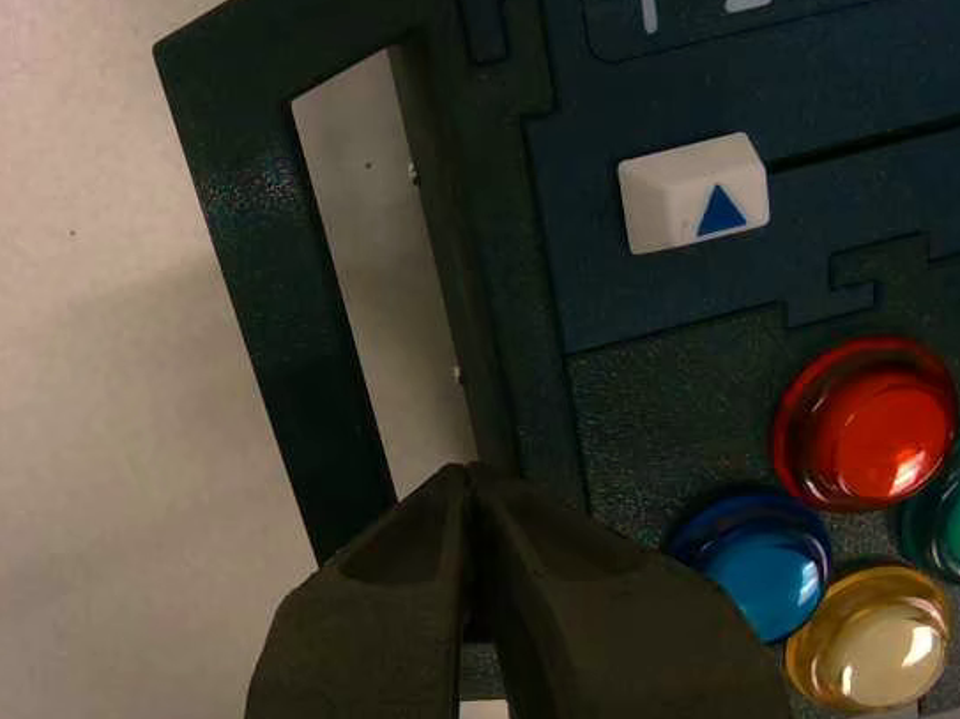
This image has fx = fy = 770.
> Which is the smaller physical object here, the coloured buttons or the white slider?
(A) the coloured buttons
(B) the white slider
B
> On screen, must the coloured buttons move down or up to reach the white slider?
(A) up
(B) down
A
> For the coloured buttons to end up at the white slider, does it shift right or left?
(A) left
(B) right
A
